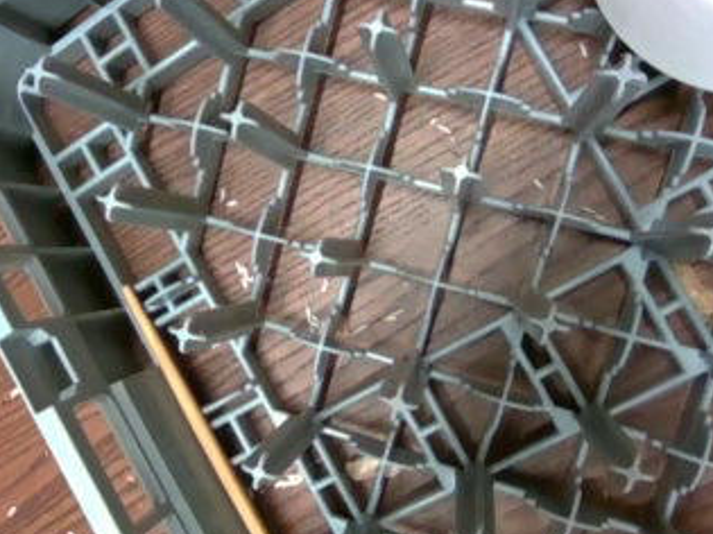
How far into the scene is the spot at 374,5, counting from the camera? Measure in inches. Approx. 12.6 inches
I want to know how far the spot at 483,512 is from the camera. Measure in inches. Approx. 10.8 inches
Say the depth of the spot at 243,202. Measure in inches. Approx. 13.0 inches
